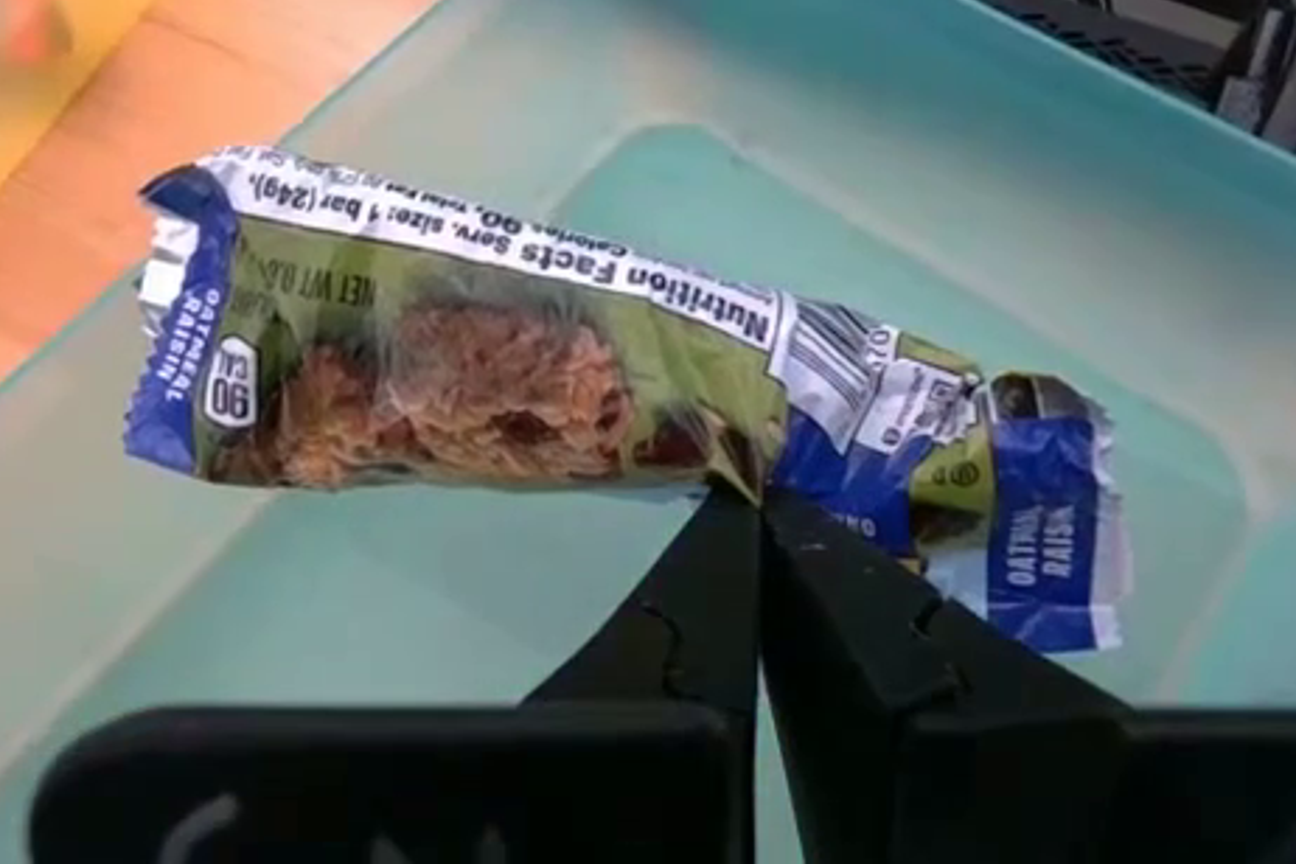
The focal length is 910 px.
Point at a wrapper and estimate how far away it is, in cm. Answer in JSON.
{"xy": [416, 340], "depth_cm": 9.9}
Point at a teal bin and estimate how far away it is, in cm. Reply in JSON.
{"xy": [697, 82], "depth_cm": 24.0}
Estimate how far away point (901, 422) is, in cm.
10.4
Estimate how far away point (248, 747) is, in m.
0.034
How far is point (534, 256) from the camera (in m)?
0.103
